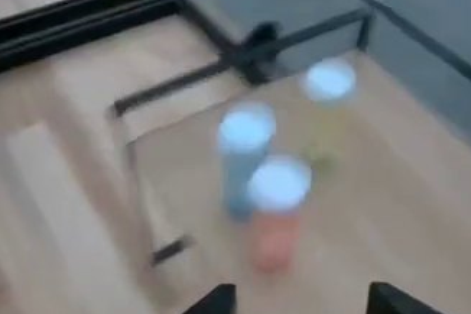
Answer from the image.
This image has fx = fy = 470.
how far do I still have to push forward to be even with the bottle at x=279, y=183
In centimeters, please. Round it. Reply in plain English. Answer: Looking down the gripper's axis, the fingertips are behind the bottle at x=279, y=183 by 11 cm.
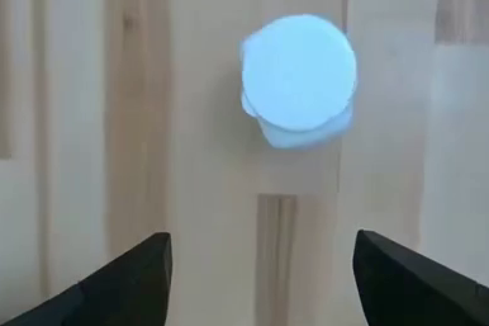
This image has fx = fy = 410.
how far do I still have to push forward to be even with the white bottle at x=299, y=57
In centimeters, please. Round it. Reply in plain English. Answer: Looking down the gripper's axis, the fingertips are behind the white bottle at x=299, y=57 by 5 cm.
